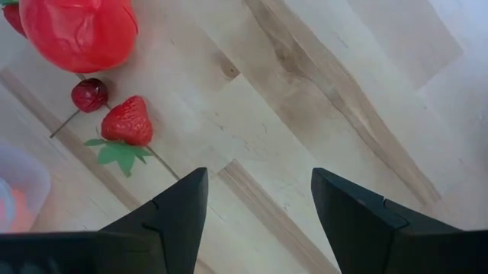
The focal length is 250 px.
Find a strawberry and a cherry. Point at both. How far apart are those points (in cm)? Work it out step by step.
Strawberry: at (125, 121), depth ~ 15.3 cm
Cherry: at (90, 94), depth ~ 15.9 cm
Difference in the image plane ~ 3.1 cm
Depth difference = 15.9 - 15.3 = 0.6 cm
Straight-line distance = sqrt(difference in the image plane**2 + depth difference**2) = sqrt(3.1**2 + 0.6**2) = 3.2 cm
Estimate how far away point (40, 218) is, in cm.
18.8
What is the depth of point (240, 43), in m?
0.174
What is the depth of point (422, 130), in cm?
18.6
